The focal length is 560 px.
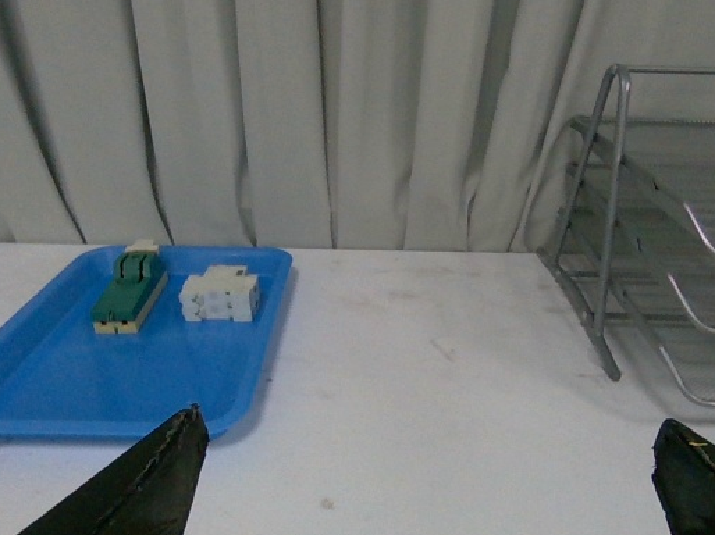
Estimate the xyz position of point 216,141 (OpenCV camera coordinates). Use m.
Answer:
(-0.167, -0.149, 0.671)

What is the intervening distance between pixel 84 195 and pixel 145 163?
97mm

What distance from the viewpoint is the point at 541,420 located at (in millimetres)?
465

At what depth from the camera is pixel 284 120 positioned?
25.79 inches

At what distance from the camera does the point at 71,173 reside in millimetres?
700

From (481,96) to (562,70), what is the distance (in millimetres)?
93

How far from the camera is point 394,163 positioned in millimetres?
685

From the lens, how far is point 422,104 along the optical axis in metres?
0.64

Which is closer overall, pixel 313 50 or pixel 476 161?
pixel 313 50

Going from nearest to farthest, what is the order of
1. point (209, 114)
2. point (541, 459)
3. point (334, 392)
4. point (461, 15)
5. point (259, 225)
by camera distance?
point (541, 459), point (334, 392), point (461, 15), point (209, 114), point (259, 225)

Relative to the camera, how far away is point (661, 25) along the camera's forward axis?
58.8 centimetres

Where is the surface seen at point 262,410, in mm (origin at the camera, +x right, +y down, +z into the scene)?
(-82, 123, 473)

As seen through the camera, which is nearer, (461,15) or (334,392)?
(334,392)

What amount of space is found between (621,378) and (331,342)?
0.930 ft

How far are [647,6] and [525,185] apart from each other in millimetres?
225

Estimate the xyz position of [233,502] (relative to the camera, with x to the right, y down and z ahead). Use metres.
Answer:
(-0.088, 0.167, 0.387)

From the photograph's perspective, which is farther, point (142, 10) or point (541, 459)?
point (142, 10)

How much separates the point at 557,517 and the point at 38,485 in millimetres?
377

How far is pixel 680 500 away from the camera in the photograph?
87 millimetres

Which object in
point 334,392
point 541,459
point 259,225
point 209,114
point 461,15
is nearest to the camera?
point 541,459

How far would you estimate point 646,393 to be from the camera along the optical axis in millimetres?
497

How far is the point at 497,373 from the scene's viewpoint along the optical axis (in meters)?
0.52

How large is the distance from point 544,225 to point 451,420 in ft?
1.20
